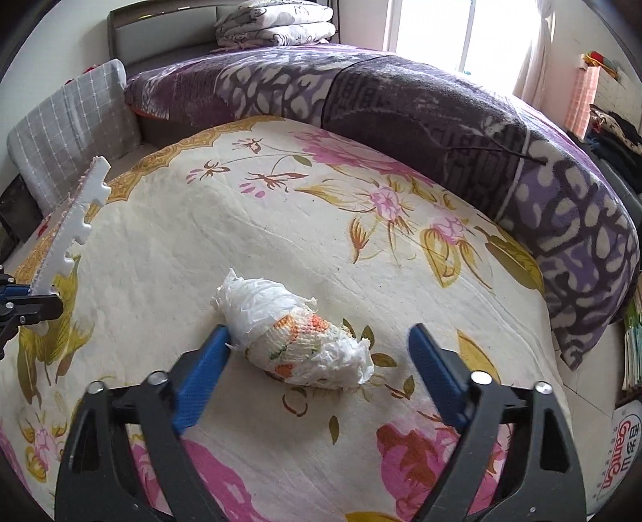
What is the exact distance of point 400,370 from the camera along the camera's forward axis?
0.114m

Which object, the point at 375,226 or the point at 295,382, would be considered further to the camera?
the point at 375,226

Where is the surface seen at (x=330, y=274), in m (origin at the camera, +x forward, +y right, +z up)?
(0.145, 0.005, -0.007)

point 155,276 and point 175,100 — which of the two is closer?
point 155,276

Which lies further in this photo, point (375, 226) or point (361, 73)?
point (361, 73)

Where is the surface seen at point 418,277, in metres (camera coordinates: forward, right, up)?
(0.149, 0.062, -0.009)

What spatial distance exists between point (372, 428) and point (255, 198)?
6.87 inches

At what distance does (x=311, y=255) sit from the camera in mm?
152

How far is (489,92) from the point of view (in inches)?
12.52

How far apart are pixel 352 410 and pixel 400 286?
3.02 inches

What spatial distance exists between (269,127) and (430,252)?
0.885ft

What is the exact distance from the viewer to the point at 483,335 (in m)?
0.127

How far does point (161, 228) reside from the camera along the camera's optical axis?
0.562ft

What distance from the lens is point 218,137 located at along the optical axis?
0.278 meters

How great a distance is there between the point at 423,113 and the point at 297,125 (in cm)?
17.3

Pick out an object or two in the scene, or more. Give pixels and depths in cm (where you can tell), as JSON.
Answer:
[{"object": "grey checked pillow", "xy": [68, 132]}, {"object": "crumpled white tissue wad", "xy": [293, 337], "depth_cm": 10.2}, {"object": "purple patterned quilt", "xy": [402, 100], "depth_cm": 24.3}]

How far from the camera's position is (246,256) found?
15.3cm

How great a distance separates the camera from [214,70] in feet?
1.266
